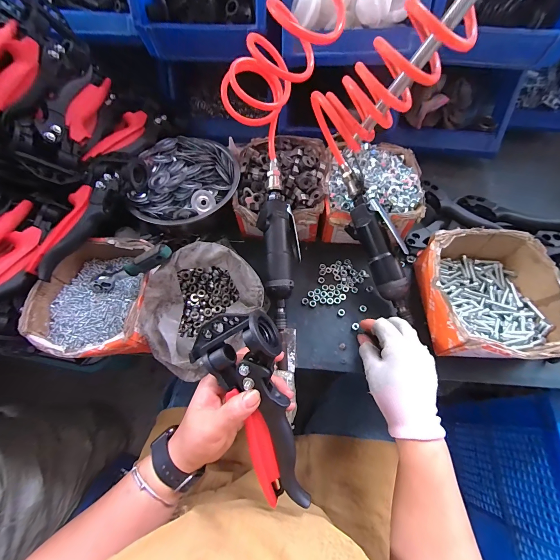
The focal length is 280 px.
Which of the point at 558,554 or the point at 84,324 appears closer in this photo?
the point at 84,324

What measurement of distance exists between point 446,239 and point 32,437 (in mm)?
903

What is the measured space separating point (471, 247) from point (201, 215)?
402mm

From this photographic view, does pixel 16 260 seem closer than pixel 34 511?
Yes

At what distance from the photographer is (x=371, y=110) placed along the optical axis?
318mm

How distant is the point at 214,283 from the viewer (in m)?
0.40

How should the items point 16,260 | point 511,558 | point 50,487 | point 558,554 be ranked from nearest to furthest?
point 16,260, point 558,554, point 511,558, point 50,487

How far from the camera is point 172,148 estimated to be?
1.508 ft

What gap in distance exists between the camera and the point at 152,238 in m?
0.48

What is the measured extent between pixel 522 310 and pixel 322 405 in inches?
14.01

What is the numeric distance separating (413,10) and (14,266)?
52.7 cm

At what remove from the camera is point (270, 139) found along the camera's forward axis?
41.2 centimetres

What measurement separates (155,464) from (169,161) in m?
0.41

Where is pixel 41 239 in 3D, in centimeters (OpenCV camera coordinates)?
(-32.6, -5.6, 37.9)

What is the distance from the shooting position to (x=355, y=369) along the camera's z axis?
0.37 metres

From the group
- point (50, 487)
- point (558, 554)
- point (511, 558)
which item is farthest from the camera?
point (50, 487)

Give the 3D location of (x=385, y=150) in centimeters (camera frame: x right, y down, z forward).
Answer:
(17.5, -21.5, 45.8)

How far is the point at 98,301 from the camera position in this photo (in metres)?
0.39

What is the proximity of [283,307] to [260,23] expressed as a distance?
1.311 ft

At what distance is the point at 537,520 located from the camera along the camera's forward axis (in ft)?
1.52

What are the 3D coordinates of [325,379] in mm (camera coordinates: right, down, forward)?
(92, 202, 559)

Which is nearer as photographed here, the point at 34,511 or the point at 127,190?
the point at 127,190

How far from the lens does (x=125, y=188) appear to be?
0.40 metres
